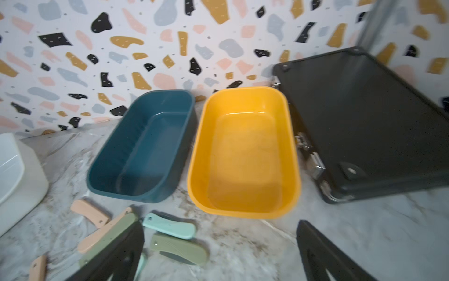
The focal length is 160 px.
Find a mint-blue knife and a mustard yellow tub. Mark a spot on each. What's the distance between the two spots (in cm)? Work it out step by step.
Mint-blue knife: pixel (169, 228), depth ≈ 26.1 cm
Mustard yellow tub: pixel (242, 156), depth ≈ 31.8 cm
Gap across the image ≈ 16.8 cm
Depth gap = 31.8 − 26.1 = 5.7 cm
Distance = √(gap across the image² + depth gap²) = √(16.8² + 5.7²) = 17.7 cm
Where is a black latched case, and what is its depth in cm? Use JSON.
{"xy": [364, 122], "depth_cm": 25.2}
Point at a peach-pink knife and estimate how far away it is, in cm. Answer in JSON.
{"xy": [89, 212], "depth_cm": 30.1}
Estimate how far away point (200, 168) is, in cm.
27.9
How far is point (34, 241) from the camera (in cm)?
29.7
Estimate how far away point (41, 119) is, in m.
0.467
